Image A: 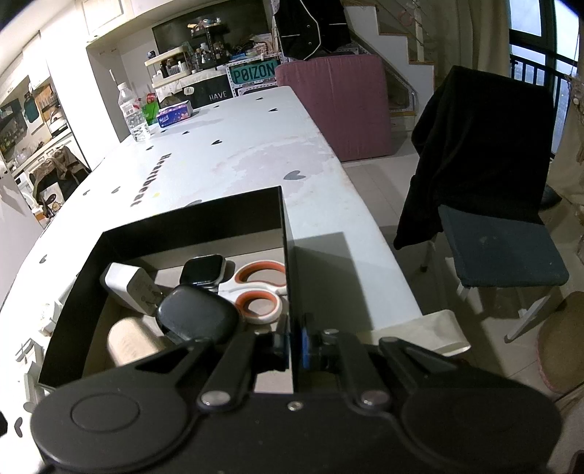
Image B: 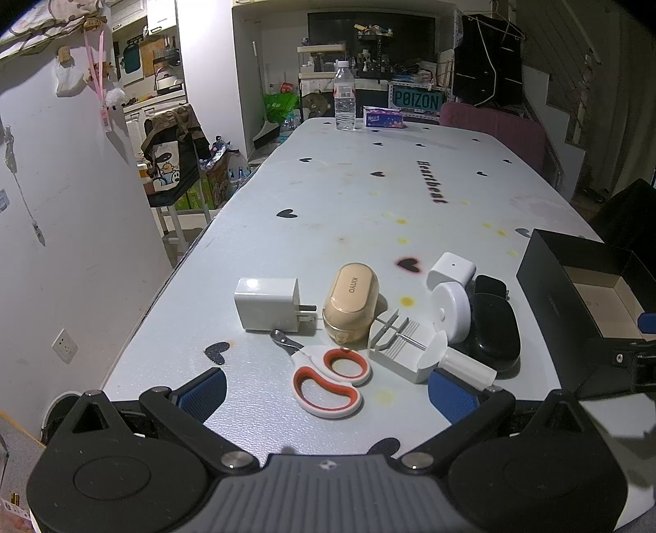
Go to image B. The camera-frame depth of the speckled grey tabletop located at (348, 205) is 18 inches.
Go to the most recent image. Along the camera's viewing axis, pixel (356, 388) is 9 inches out.
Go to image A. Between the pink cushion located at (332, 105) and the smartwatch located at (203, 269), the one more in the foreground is the smartwatch.
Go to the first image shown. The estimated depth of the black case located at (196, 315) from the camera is 7 inches.
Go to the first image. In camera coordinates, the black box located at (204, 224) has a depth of 9 inches.
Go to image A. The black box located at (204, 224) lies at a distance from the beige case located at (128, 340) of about 5 inches.
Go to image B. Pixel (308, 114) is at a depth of 74 inches.
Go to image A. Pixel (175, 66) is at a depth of 61 inches.
